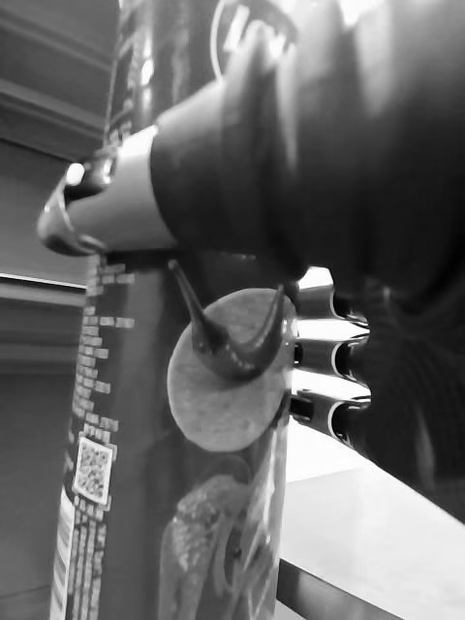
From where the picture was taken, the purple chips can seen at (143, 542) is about 0.080 metres away.
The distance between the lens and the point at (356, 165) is 0.040 metres.
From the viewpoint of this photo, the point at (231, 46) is 0.084 metres away.
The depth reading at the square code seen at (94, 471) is 0.083 metres.
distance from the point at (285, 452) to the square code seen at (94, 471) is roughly 0.067 metres
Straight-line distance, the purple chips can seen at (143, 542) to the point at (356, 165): 0.102 metres.
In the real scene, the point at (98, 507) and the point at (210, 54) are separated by 0.131 metres, point to point.
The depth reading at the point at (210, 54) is 0.083 metres.
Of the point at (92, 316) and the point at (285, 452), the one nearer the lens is the point at (92, 316).
